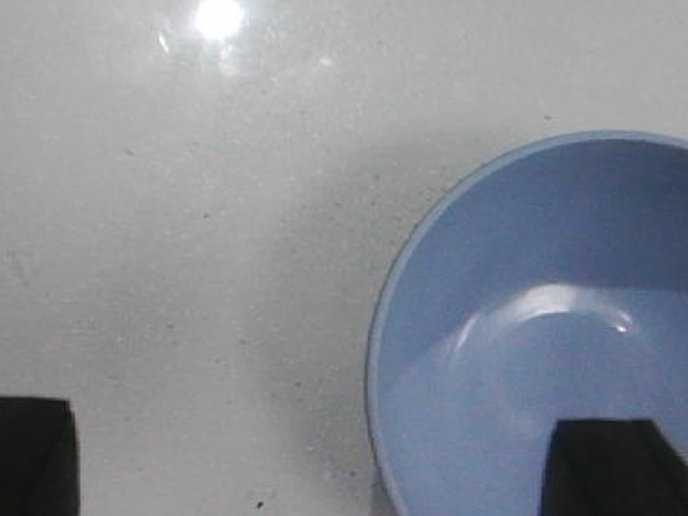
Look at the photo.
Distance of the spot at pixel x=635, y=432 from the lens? Roughly 0.104m.
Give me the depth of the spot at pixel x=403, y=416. Roughly 0.272m.
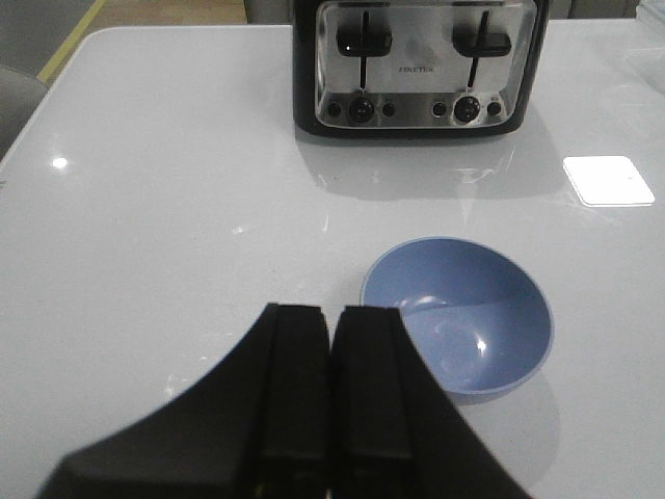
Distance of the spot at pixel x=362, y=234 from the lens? Roughly 0.496m.
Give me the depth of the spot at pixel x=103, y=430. Roughly 0.360m.
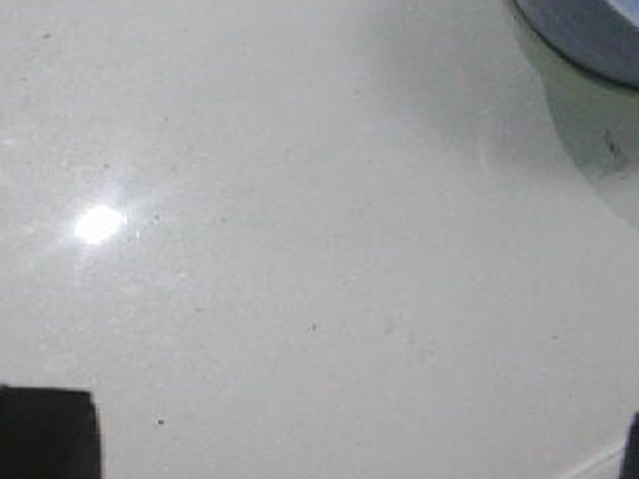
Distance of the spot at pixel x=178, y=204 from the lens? Roughly 0.374m.
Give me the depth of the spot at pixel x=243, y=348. Roughly 0.346m.
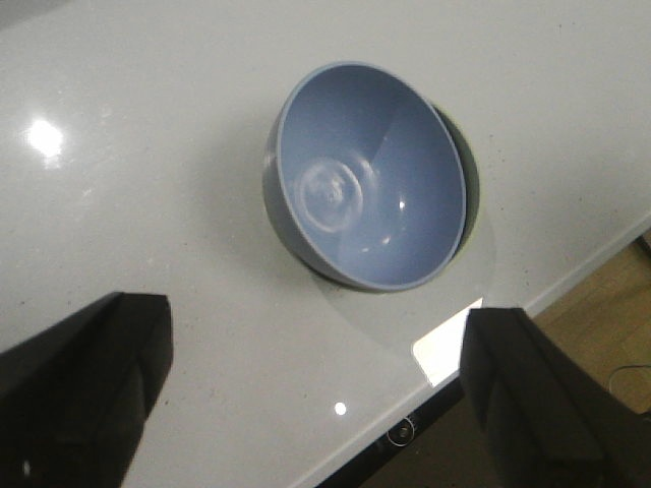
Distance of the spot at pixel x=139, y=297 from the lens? Roughly 0.104m.
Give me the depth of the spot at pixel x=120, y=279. Roughly 0.322m.
